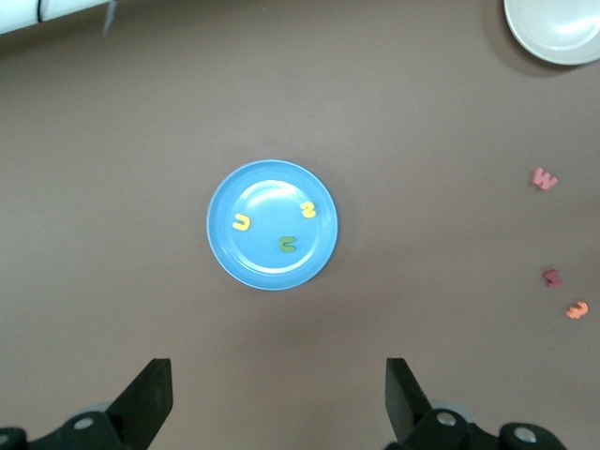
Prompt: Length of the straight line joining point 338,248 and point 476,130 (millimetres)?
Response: 279 millimetres

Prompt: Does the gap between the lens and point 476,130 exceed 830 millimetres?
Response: No

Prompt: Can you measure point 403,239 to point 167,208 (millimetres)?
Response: 375 millimetres

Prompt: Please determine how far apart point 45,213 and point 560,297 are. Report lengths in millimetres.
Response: 832 millimetres

